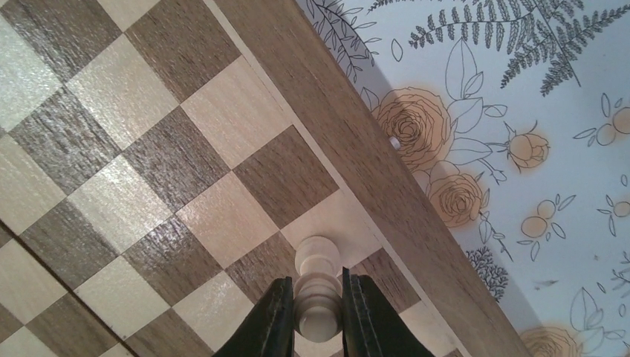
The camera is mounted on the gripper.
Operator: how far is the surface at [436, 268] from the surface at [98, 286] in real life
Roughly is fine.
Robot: ~14 cm
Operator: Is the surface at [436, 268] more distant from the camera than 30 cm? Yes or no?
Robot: No
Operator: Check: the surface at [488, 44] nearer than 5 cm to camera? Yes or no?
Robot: No
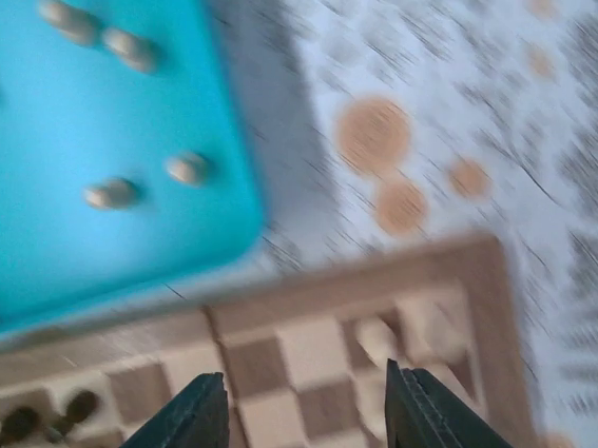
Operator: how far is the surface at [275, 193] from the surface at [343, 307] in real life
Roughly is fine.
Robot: ~7 cm
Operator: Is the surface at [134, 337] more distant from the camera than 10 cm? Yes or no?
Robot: Yes
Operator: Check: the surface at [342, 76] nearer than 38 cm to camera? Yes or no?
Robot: Yes
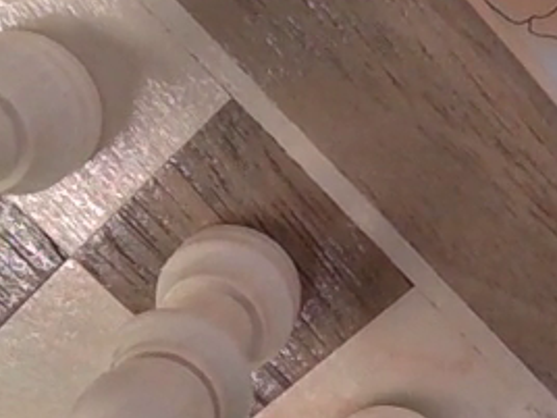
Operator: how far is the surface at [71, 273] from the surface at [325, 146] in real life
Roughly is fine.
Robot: ~4 cm
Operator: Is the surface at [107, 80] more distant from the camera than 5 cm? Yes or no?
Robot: Yes
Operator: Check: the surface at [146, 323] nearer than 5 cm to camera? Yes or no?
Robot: No
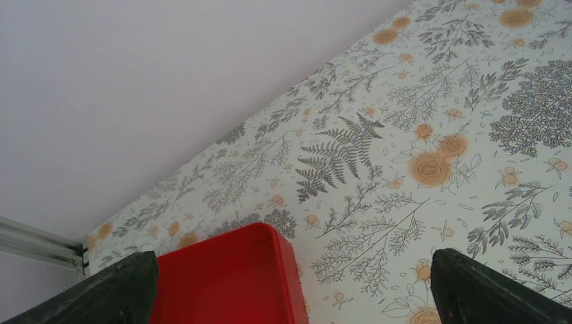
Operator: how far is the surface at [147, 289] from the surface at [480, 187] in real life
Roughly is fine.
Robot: ~34 cm
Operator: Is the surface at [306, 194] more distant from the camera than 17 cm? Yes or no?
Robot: Yes
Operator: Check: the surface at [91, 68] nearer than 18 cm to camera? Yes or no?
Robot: No
